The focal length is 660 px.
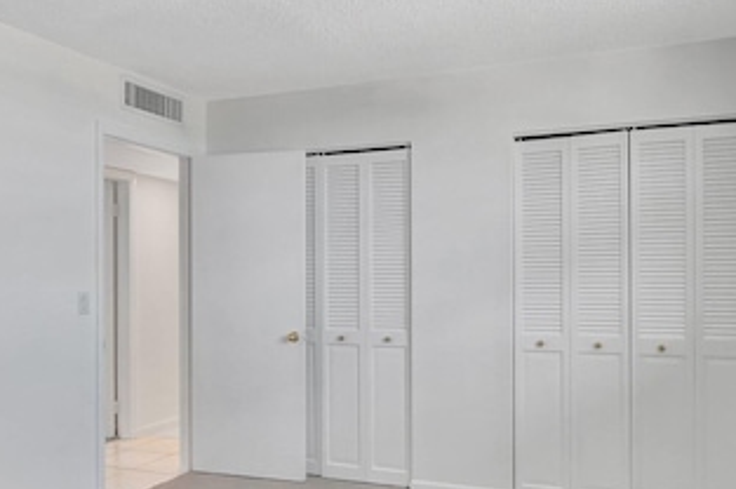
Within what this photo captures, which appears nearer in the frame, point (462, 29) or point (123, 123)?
point (462, 29)

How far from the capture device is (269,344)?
407cm

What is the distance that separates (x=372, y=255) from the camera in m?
4.00

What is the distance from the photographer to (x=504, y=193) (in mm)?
3638

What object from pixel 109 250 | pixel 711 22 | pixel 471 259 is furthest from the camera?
pixel 109 250

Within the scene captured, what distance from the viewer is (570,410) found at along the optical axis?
3.43 metres

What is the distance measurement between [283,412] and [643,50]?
287cm

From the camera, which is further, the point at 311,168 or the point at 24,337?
the point at 311,168

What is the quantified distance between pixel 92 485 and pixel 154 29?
2.34m

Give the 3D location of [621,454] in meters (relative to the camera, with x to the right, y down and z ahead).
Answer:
(1.33, 1.10, 3.31)

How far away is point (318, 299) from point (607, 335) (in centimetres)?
174

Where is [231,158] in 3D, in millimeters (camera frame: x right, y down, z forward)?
(-852, -528, 4253)

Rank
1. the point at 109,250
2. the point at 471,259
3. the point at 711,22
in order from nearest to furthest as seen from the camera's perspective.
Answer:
the point at 711,22
the point at 471,259
the point at 109,250

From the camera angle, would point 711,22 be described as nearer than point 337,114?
Yes

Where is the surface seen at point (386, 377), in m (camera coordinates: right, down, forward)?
(0.12, 0.81, 3.90)

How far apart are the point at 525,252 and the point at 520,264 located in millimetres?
70

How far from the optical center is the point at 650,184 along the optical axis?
333 centimetres

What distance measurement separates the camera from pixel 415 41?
10.9ft

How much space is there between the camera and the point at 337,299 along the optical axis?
4078 mm

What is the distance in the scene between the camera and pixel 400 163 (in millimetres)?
3943

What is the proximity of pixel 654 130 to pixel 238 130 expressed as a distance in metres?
2.54

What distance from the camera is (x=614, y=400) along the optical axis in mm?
3342

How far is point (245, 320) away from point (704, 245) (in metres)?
2.66
